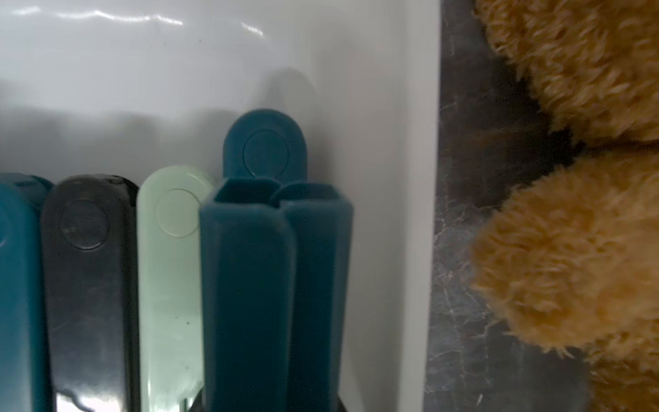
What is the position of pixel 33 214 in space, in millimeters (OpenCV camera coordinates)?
(-99, 2, 88)

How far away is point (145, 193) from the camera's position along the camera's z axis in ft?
0.314

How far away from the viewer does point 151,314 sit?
9.9cm

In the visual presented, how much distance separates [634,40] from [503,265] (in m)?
0.078

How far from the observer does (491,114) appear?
0.561ft

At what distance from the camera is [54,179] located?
4.23 inches

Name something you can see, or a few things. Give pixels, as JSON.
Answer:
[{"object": "dark teal pliers", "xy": [266, 307]}]

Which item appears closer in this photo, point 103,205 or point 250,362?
point 250,362

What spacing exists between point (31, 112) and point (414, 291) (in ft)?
0.479

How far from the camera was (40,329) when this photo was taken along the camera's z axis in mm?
90

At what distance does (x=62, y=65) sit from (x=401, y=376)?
0.150m

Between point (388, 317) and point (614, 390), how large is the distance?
0.126 metres

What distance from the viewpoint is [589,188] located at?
119 millimetres

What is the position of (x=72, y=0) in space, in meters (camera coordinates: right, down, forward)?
(-0.088, -0.067, 0.097)

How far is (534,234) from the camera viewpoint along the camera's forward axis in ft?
0.359

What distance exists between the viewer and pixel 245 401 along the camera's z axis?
0.195 feet

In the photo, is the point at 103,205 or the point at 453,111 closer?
the point at 103,205

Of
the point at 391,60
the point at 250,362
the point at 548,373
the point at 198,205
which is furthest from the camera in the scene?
the point at 548,373
